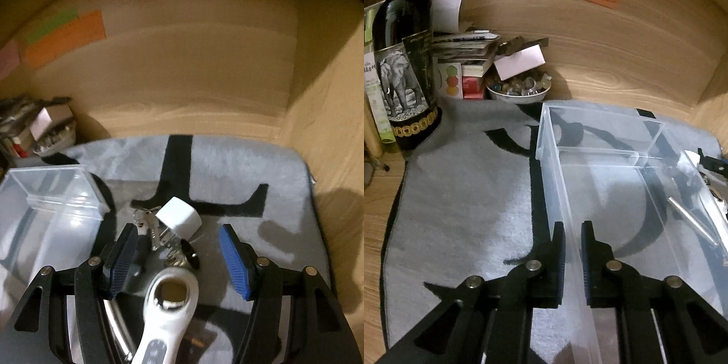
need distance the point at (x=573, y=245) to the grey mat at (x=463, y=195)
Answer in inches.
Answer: approximately 5.5 inches
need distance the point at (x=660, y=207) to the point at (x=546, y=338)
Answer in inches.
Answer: approximately 8.0 inches
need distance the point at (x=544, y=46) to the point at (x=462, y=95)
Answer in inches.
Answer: approximately 6.4 inches
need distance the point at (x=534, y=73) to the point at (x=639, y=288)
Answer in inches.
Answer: approximately 13.0 inches
